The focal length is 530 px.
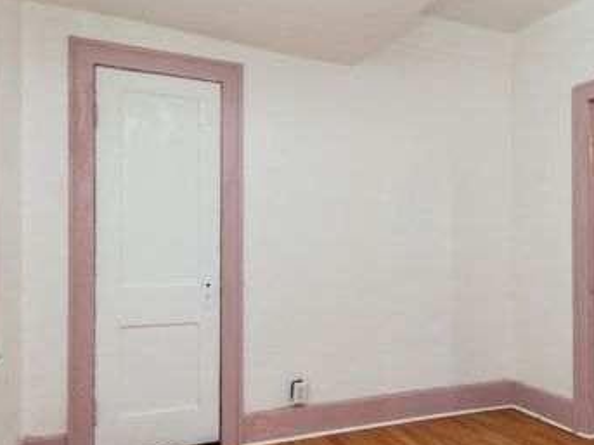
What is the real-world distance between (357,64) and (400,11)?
82 cm

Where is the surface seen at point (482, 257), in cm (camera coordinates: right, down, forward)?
(131, 25, 362)

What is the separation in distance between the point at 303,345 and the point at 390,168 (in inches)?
49.5

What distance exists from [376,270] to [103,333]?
1.60 meters

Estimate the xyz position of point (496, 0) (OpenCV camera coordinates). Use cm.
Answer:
(125, -137, 330)

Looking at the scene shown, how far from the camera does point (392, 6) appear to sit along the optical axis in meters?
2.59

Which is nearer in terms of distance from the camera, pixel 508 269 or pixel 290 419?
pixel 290 419

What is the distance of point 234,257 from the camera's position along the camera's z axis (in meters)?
3.10

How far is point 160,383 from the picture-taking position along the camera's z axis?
2976 mm

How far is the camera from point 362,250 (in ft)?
11.1

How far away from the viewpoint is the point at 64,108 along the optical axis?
295cm

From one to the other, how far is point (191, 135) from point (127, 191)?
0.46 metres

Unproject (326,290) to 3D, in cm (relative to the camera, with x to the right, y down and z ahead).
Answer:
(19, 42, 329)

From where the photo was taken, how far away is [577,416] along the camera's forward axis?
9.75ft

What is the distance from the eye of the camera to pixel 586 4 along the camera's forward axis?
124 inches

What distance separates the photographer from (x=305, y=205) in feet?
10.8

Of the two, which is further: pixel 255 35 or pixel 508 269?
pixel 508 269

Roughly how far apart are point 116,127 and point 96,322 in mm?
1023

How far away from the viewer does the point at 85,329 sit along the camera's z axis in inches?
113

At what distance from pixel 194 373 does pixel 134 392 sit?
0.32m

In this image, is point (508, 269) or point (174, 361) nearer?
point (174, 361)
